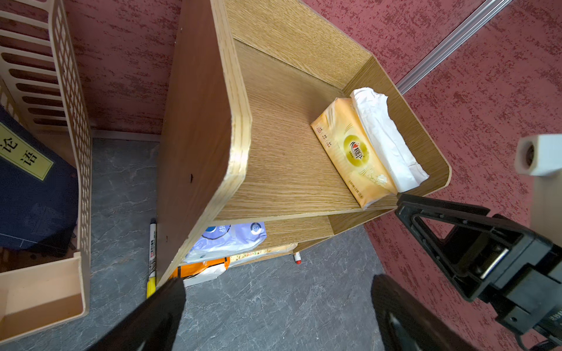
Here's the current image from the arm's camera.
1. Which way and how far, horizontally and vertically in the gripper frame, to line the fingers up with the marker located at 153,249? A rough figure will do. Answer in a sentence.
In gripper coordinates, pointing the fingers straight at the marker located at 153,249 calls for a shift of 24cm to the left and 20cm down.
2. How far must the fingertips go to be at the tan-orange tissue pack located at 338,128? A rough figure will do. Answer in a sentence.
The distance from the fingertips to the tan-orange tissue pack is 21cm.
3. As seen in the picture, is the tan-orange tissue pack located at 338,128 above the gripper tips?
Yes.
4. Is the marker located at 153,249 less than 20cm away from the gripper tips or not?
no
